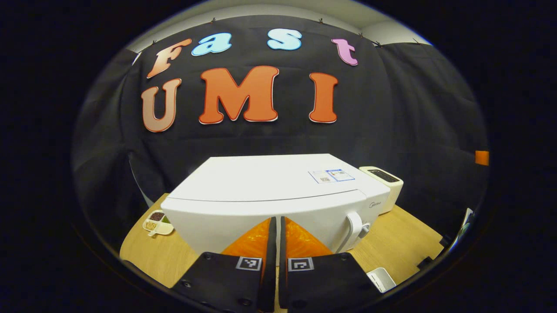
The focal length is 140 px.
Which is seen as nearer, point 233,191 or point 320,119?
point 233,191

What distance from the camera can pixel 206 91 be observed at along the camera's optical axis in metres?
0.509

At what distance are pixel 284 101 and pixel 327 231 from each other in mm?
599

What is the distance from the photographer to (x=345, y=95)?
0.638 meters

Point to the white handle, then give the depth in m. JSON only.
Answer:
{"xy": [354, 228], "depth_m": 0.166}

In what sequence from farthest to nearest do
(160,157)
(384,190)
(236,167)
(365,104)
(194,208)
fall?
(365,104), (160,157), (236,167), (384,190), (194,208)

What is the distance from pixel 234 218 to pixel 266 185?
0.298 ft

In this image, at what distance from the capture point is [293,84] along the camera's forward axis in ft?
1.893

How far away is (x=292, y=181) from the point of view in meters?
0.247

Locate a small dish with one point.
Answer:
(157, 222)

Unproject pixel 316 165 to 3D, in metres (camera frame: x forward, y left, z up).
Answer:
(0.334, -0.094, -0.018)

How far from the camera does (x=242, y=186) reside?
0.755 feet

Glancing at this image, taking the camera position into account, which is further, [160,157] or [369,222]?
[160,157]

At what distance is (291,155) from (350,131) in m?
0.493

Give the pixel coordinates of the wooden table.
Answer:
(400, 239)

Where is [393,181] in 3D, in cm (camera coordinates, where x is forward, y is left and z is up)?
(38.4, -43.1, -9.6)

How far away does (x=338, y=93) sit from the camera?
0.628 meters

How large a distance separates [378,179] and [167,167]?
103.1 cm

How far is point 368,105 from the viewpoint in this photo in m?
0.670

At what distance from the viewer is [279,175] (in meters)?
0.276
